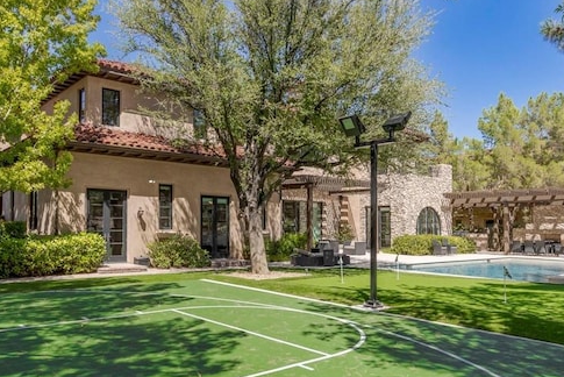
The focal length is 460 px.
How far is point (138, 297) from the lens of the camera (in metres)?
11.9

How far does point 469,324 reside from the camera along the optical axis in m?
9.27

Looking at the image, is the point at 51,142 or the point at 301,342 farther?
the point at 51,142

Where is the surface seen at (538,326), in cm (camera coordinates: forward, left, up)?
(906, -503, -269)

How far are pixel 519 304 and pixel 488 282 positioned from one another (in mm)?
4964

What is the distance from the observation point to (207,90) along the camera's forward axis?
14.7 metres

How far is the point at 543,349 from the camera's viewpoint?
7.54 metres

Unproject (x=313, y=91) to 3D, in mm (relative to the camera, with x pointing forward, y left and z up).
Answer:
(14222, -973, 3004)

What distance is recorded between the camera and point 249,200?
54.6ft

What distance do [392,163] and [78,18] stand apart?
1234 cm

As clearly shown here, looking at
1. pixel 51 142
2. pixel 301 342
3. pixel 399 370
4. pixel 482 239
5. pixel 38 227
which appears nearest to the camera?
pixel 399 370

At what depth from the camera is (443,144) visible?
4212cm

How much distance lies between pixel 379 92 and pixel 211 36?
19.2ft

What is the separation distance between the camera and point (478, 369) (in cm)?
648

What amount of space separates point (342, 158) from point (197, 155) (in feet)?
21.9

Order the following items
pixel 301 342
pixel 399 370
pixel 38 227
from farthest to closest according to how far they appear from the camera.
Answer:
pixel 38 227
pixel 301 342
pixel 399 370

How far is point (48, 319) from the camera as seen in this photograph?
9.31 metres

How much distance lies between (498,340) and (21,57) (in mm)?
16206

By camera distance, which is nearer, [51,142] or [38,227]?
[51,142]

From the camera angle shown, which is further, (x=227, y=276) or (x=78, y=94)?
(x=78, y=94)

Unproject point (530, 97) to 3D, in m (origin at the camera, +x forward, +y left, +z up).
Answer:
(39.57, -21.68, 7.95)

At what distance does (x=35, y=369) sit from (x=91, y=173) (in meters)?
12.6

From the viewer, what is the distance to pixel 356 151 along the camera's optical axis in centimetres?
1576
